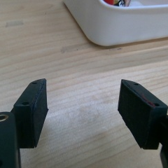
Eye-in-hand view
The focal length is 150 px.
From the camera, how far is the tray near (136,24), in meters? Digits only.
0.155
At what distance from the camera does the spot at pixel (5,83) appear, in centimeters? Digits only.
12.7
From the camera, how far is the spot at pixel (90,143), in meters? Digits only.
0.111
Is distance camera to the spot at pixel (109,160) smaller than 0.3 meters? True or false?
true
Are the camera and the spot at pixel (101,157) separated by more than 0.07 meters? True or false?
true
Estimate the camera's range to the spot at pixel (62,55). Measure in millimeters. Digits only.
160
